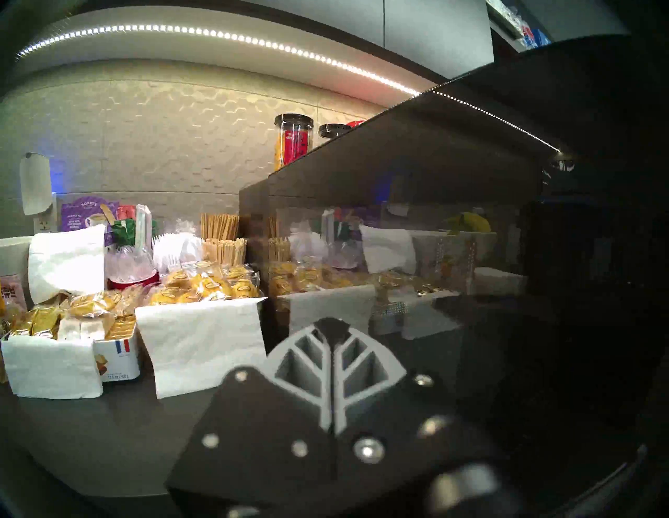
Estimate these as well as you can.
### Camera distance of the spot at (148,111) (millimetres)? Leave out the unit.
569

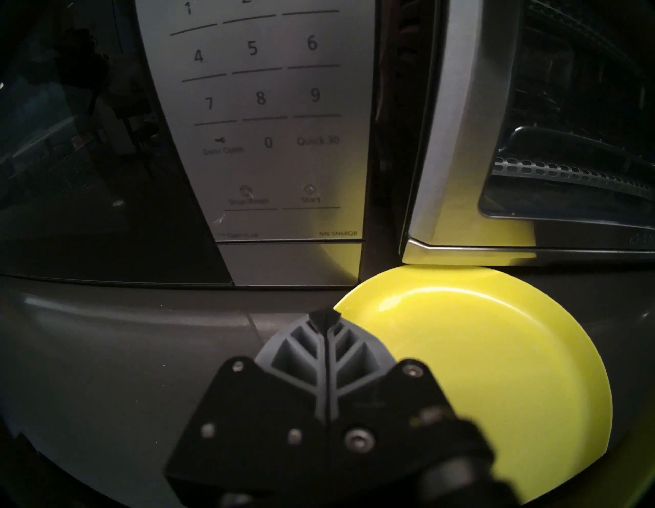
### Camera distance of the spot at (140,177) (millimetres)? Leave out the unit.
112

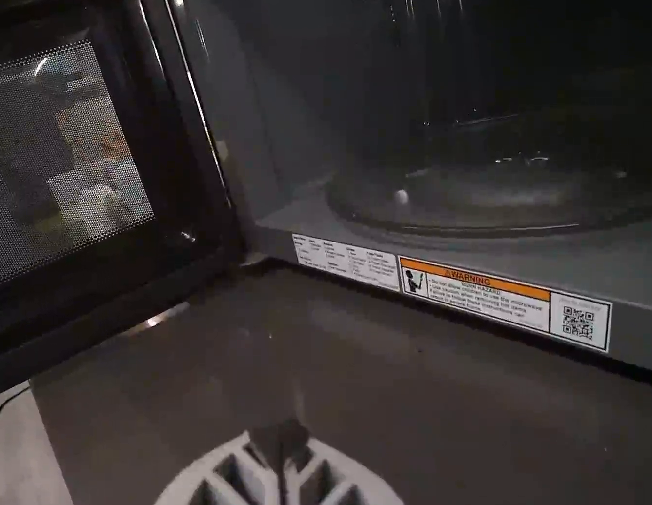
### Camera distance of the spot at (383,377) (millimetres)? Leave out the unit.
273

